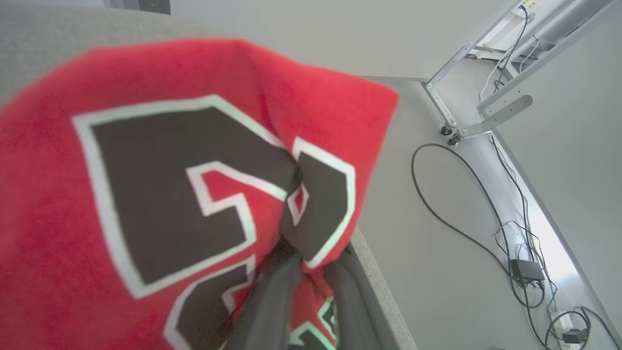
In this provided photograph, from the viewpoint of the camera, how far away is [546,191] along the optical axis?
75.6 centimetres

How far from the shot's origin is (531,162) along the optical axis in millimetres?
771

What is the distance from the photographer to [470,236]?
2.131 ft

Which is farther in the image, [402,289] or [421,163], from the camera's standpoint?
[421,163]

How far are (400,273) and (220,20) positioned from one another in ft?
1.961

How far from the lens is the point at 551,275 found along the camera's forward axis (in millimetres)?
711

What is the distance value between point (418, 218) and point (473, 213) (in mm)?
210

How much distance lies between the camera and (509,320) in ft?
1.885

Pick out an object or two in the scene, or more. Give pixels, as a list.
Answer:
- garment [146, 194]

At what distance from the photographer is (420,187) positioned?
667mm

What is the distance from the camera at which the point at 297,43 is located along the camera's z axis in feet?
1.593

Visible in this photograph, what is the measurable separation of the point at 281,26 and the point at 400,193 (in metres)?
0.469

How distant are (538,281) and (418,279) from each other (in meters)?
0.449

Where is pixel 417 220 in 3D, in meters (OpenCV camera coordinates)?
(0.271, 0.074, 0.614)

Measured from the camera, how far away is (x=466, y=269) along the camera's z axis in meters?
0.600

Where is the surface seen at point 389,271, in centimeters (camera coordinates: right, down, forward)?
(16.9, 17.4, 52.2)

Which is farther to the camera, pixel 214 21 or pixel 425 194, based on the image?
pixel 425 194

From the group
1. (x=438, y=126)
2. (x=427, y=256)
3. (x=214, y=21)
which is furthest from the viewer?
(x=438, y=126)
